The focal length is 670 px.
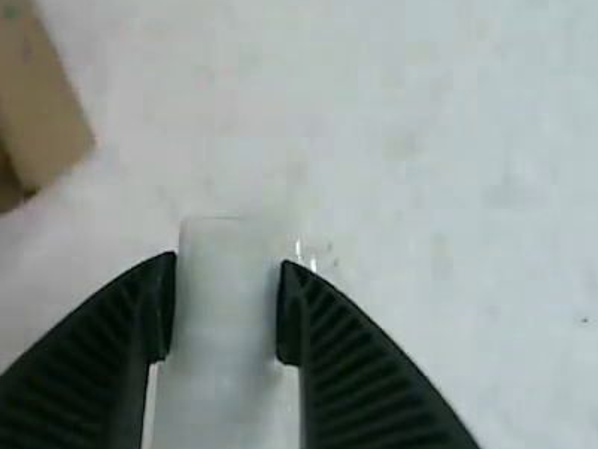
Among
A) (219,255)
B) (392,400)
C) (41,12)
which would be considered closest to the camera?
(392,400)

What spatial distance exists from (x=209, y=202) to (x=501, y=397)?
12.5 cm

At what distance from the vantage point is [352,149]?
0.215m

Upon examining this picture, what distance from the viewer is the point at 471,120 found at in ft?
0.694

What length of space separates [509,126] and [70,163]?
0.435 feet

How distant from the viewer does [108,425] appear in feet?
0.296

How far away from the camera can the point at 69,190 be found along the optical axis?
22.1cm

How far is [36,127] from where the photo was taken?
17.2cm

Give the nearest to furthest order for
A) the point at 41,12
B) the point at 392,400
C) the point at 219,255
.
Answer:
the point at 392,400, the point at 219,255, the point at 41,12

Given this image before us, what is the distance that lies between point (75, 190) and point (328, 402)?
0.493ft

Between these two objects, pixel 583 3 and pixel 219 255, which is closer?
pixel 219 255

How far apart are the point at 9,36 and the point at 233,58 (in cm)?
6.5

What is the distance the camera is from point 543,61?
20.6 centimetres

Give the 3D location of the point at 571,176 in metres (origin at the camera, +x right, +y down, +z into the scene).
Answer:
(0.085, -0.015, 0.218)

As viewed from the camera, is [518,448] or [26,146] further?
[518,448]

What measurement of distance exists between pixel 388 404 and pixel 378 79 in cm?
13.0

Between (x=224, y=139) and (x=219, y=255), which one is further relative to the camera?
(x=224, y=139)

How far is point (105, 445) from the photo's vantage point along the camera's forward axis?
0.286 ft

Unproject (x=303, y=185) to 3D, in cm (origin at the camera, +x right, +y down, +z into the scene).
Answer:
(0.1, -1.3, 21.9)

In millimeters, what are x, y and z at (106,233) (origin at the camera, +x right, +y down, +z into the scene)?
(-66, 3, 226)

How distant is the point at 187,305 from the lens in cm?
13.9

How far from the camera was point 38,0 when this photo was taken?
0.199 m

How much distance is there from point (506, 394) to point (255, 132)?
0.129 metres
